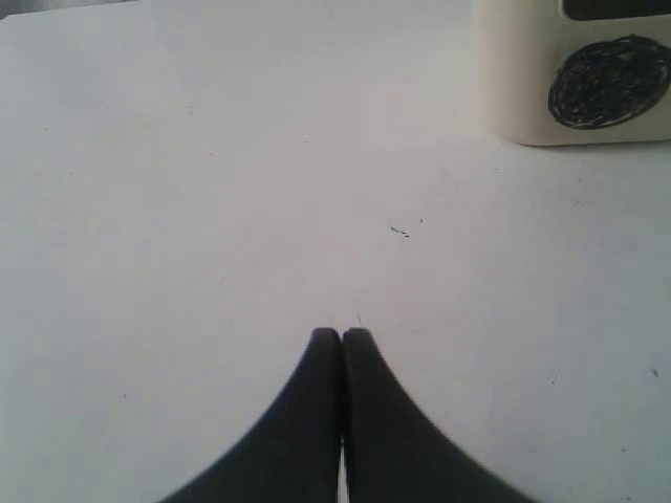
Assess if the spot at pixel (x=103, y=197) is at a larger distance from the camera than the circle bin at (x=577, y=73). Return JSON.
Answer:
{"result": true}
